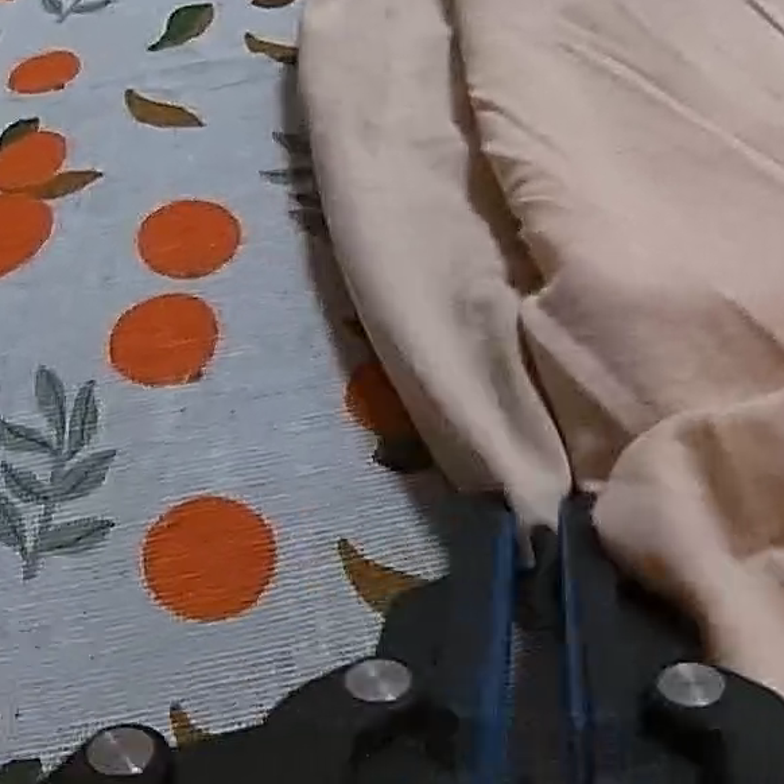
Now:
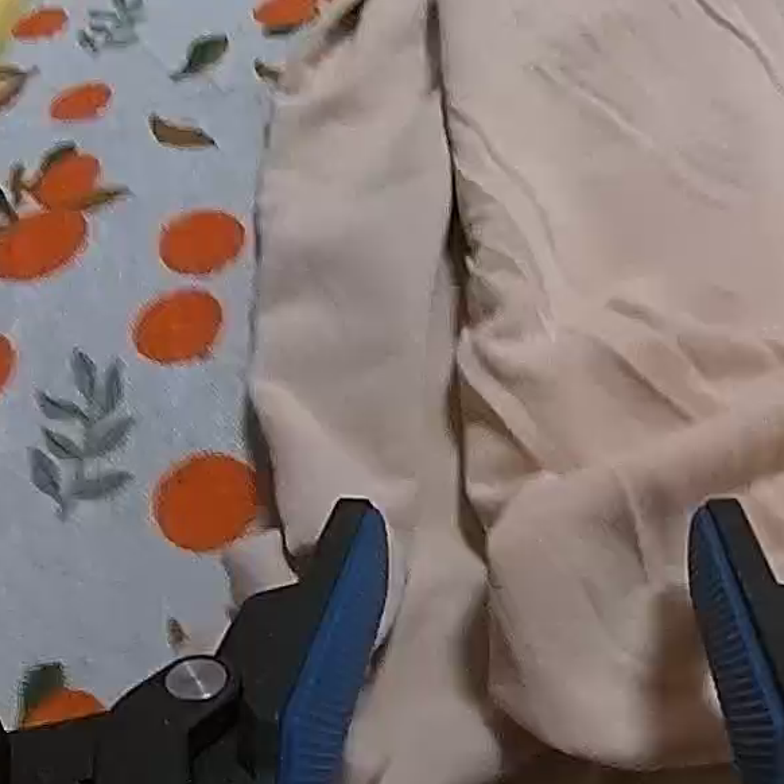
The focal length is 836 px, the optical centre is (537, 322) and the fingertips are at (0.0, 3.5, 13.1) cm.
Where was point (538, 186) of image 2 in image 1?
[576, 157]
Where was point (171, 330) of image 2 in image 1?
[156, 344]
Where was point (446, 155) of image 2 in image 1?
[471, 128]
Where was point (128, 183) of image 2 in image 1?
[100, 166]
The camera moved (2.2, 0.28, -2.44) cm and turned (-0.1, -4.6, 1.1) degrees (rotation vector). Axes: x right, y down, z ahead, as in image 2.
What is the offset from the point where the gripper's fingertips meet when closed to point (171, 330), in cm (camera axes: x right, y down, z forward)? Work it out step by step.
In image 1: (156, 344)
Lens distortion: large, but it mostly cancels out here
Corrected for the turn = (156, 344) rotated by (0.1, 4.6, -1.1) degrees = (235, 348)
Parallax in x = 235 - 171 = 64 px
Pixels from centre = 235 - 537 = -302 px
Depth = (focal length * move right - pixels from centre * move ahead) / parallax = (836 * 2.2 - (-302) * (-2.44)) / 64 = (1839.2 - 736.88) / 64 = 1102.32 / 64 = 17.2 cm
Right of the camera ≈ -8.1 cm
Down from the camera ≈ 0.2 cm
From the fingertips = (right, down, depth) - fingertips = (-8.1, 0.2, 17.2) - (0.0, 3.5, 13.1) = (-8.1, -3.3, 4.1) cm
If I closed now, would that point be between the fingertips? no
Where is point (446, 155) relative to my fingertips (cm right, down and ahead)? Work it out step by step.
In image 1: (471, 128)
Lens distortion: small
Corrected for the turn = (471, 128) rotated by (0.1, 4.6, -1.1) degrees = (535, 128)
Parallax in x = 535 - 446 = 89 px
Pixels from centre = 535 - 537 = -2 px
Depth = (focal length * move right - pixels from centre * move ahead) / parallax = (836 * 2.2 - (-2) * (-2.44)) / 89 = (1839.2 - 4.88) / 89 = 1834.32 / 89 = 20.6 cm
Right of the camera = (x - centre x) * depth / focal length = (446 - 537) * 20.6 / 836 = -2.2 cm
Down from the camera = (y - centre y) * depth / focal length = (155 - 322) * 20.6 / 836 = -4.1 cm
From the fingertips = (right, down, depth) - fingertips = (-2.2, -4.1, 20.6) - (0.0, 3.5, 13.1) = (-2.2, -7.6, 7.5) cm
If I closed now, would that point be between the fingertips? no
